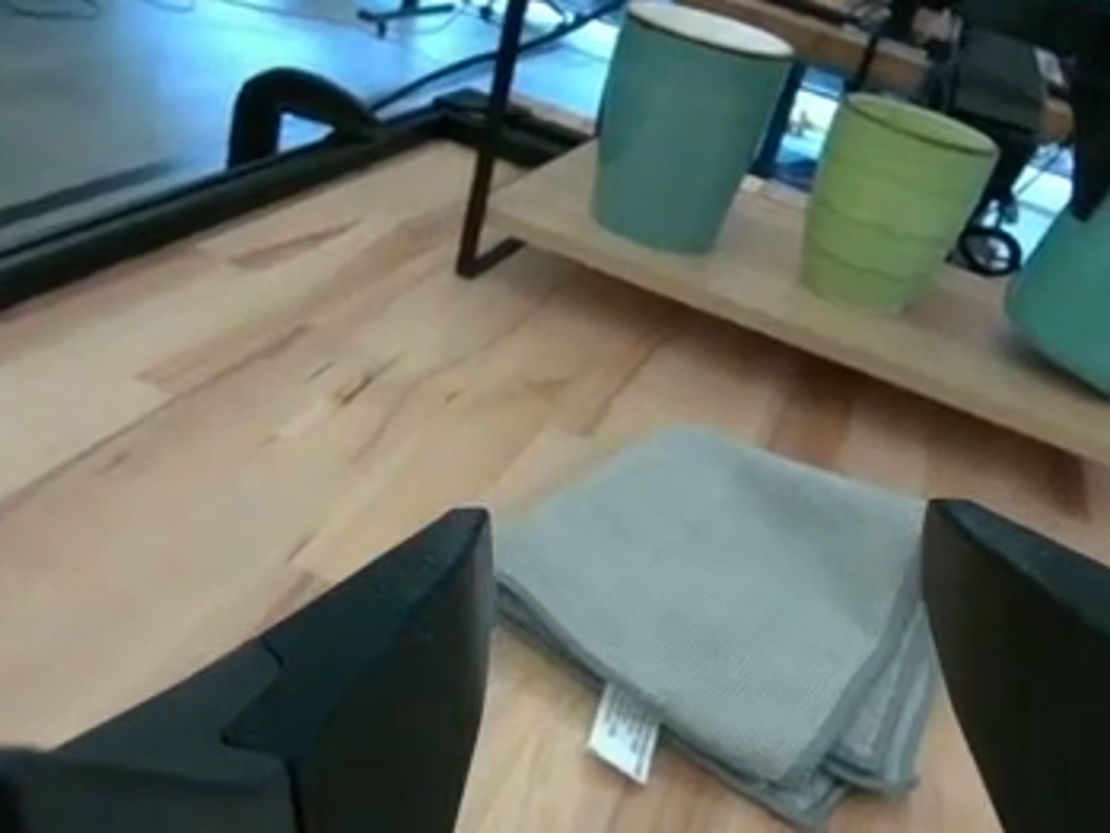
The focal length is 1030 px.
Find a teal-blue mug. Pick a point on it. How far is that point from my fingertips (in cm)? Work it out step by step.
Where the fingertips would meet: pixel (704, 550), depth ≈ 11.0 cm
Teal-blue mug: pixel (701, 68), depth ≈ 52.7 cm
Forward = object depth - fingertip depth = 52.7 - 11.0 = 41.7 cm
Right of the fingertips ≈ 3.7 cm
Down from the fingertips ≈ -17.3 cm
Straight-line distance = √(forward² + right² + down²) = √(41.7² + 3.7² + (-17.3)²) = 45.3 cm
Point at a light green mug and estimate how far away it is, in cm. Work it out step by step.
Pixel: (904, 163)
Edge pixels: (858, 305), (924, 109)
Size in the image = √((924 - 858)² + (305 - 109)²) = 207 px
True size ≈ 11.1 cm
Depth = focal length · true size / size in the image = 1030 · 11.1 / 207 = 55.2 cm
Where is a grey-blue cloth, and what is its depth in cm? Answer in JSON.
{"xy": [707, 570], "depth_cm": 38.8}
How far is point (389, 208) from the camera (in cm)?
65.3
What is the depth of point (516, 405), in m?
0.488
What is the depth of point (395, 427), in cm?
44.7
